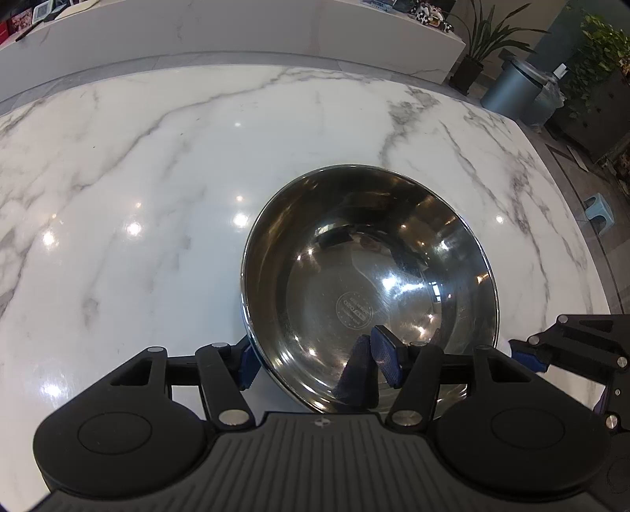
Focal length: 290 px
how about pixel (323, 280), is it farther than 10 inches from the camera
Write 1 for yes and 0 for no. 0
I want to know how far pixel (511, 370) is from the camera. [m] 0.073
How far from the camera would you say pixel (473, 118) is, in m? 0.373
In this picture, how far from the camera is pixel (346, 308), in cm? 16.4
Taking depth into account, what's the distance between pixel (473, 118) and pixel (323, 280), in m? 0.393
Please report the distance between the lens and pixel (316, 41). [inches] 39.4
